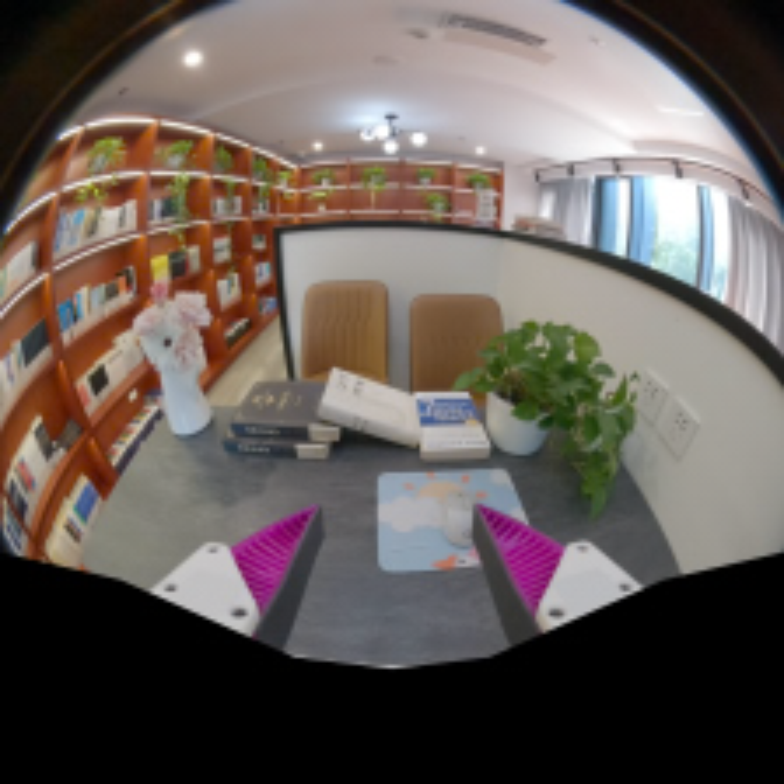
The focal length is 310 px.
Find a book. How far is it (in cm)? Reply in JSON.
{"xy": [351, 400], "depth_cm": 60.8}
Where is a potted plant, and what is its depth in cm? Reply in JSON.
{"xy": [537, 379], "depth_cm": 43.4}
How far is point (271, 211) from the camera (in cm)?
324.8
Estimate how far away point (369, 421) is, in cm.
58.7
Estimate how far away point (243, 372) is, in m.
2.56
